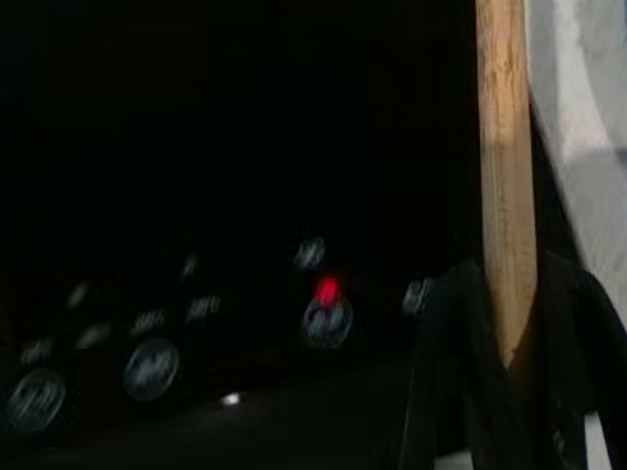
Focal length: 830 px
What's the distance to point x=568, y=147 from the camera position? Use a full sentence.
The distance from the camera to point x=568, y=147 comes out to 22.4 centimetres.

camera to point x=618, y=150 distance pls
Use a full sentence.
Looking through the camera, point x=618, y=150 is about 22.2 centimetres away.

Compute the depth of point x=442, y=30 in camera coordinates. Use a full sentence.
From the viewpoint of this photo, point x=442, y=30 is 23.7 centimetres away.

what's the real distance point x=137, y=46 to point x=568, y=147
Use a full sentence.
Between point x=137, y=46 and point x=568, y=147, the distance is 12.3 centimetres.

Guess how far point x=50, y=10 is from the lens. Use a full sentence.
From the viewpoint of this photo, point x=50, y=10 is 25.5 centimetres away.

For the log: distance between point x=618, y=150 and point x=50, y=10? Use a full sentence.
A straight line from point x=618, y=150 to point x=50, y=10 would be 16.3 centimetres long.

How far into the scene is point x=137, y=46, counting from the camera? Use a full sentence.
Point x=137, y=46 has a depth from the camera of 24.7 centimetres.

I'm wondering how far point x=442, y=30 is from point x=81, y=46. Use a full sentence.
The distance of point x=81, y=46 from point x=442, y=30 is about 10.0 centimetres.

